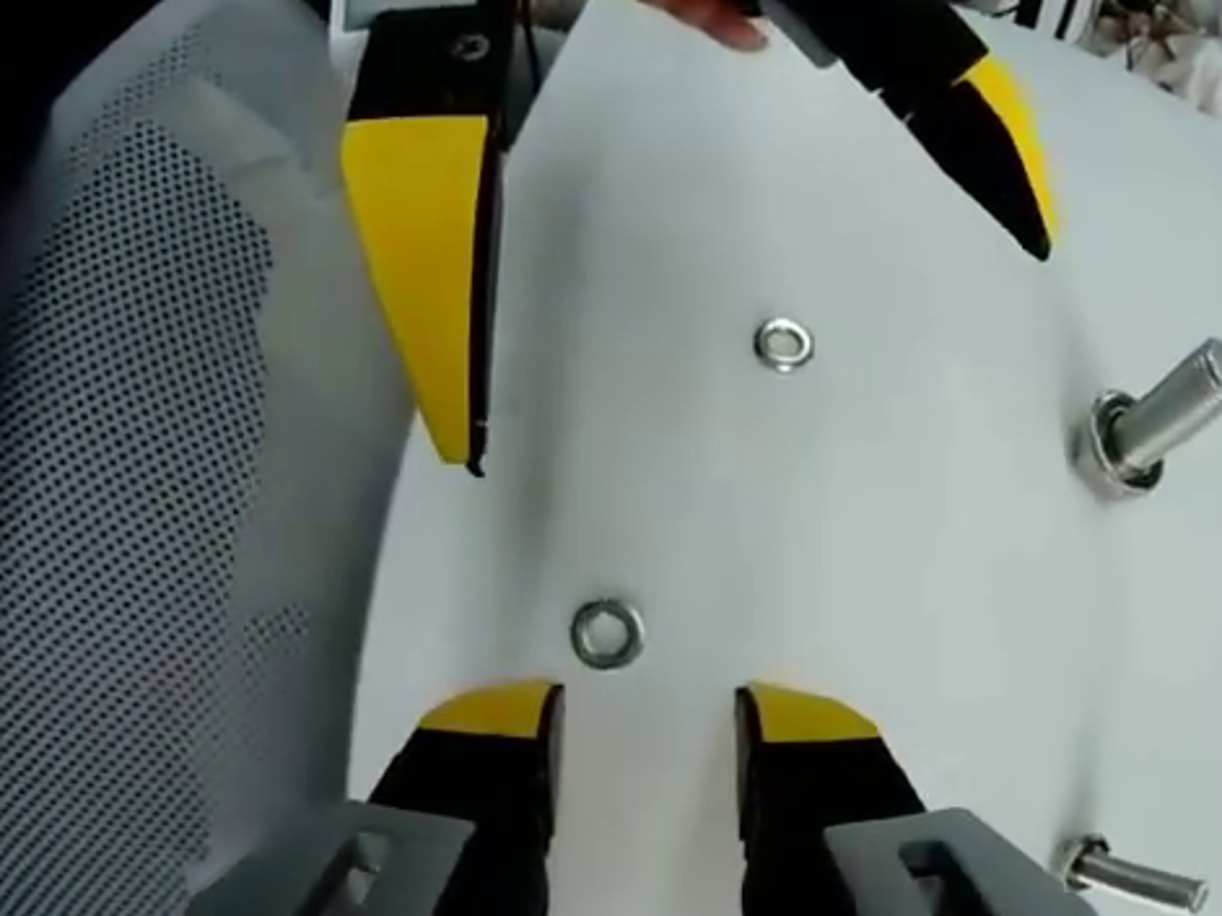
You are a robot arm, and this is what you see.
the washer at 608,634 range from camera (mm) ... 136
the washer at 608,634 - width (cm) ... 2
